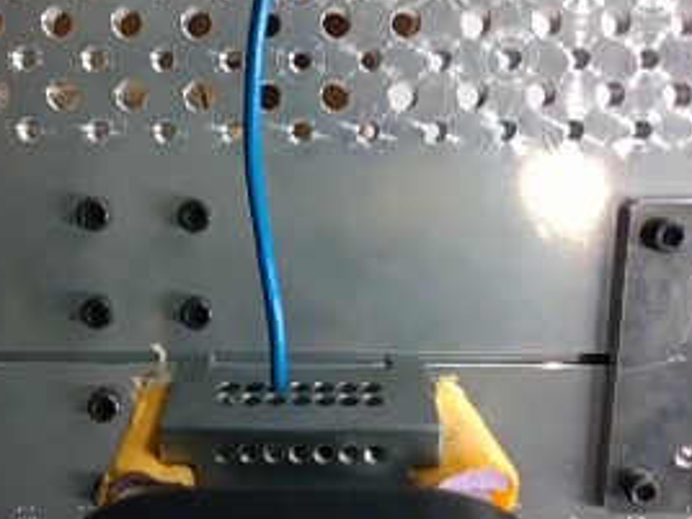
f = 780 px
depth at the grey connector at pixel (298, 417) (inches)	4
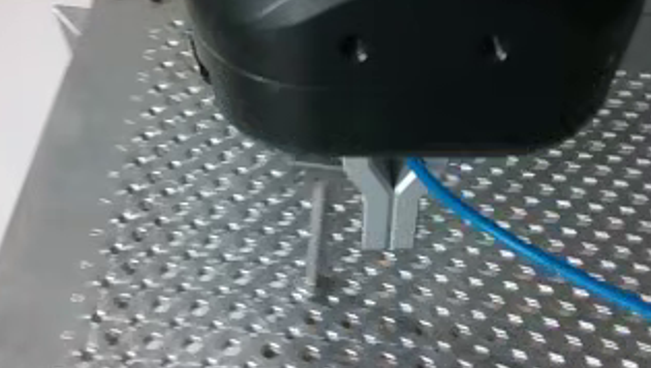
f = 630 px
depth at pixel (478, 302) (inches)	14
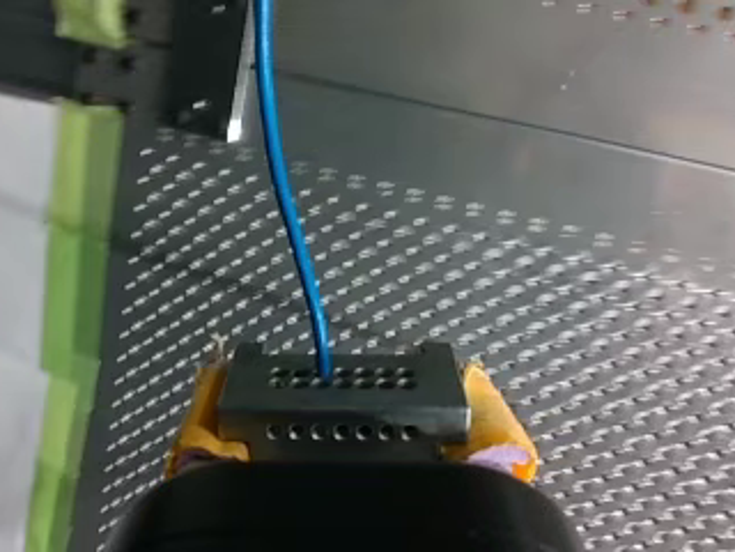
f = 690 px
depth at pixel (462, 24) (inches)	17
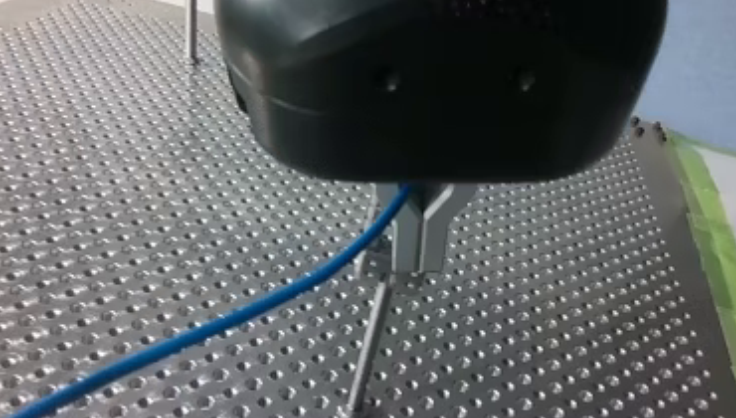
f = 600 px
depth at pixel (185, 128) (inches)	22
